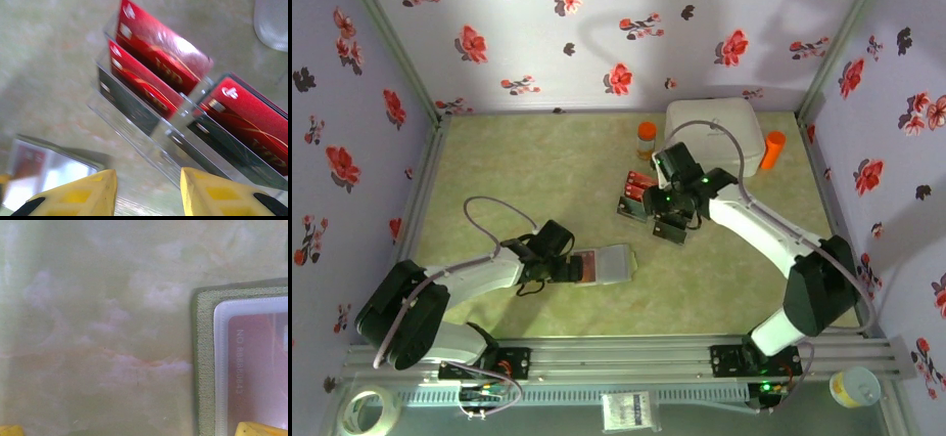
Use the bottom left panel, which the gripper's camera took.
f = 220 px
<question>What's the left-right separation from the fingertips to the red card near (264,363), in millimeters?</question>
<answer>right: 62 mm</answer>
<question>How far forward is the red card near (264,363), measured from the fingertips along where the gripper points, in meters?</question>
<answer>0.014 m</answer>
